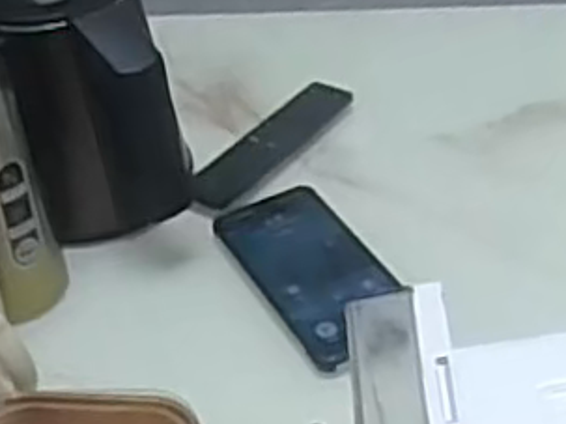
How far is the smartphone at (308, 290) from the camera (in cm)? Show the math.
Edge pixels: (229, 210), (345, 363)
Physical size parallel to the image plane ≈ 12.4 cm
Size in the image = √((345 − 229)² + (363 − 210)²) = 192 px
Focal length ≈ 1150 px
Distance from the camera = focal length × physical size / size in the image = 1150 × 12.4 / 192 = 74.3 cm
